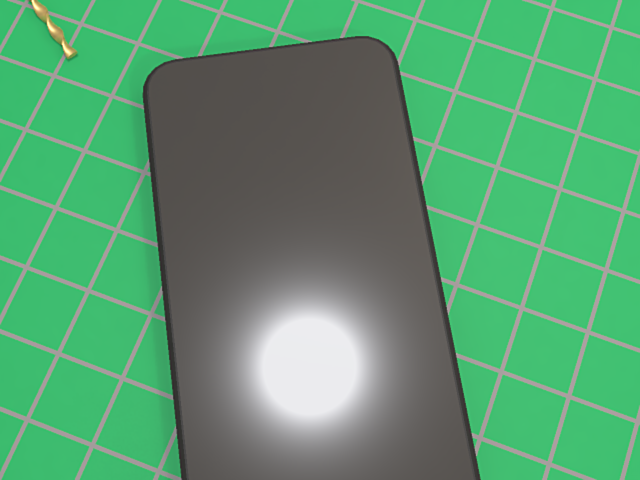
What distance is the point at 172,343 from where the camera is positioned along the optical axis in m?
0.246

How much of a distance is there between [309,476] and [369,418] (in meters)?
0.020

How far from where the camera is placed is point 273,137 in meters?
0.264

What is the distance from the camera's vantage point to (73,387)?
0.250 metres

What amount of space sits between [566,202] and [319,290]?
7.4 centimetres

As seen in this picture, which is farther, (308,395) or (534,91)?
(534,91)

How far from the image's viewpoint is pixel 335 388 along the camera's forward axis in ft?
0.795

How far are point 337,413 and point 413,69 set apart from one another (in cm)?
10.3

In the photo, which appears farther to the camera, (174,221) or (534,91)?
(534,91)

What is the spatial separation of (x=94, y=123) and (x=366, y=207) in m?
0.082

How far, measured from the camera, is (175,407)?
0.793 feet

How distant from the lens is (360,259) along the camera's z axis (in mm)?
253

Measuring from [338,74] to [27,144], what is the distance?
0.089 m

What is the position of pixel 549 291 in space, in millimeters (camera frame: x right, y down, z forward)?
(61, 14, 260)

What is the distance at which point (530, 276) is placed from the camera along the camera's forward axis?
0.261 m

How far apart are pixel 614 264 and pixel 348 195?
7.4cm

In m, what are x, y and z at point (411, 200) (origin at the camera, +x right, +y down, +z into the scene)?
(0.024, -0.011, 0.259)

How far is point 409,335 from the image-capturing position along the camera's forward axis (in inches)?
9.72

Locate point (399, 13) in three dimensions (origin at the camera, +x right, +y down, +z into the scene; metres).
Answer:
(0.023, -0.067, 0.287)

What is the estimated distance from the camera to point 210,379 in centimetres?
24.3

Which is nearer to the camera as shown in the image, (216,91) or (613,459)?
(613,459)
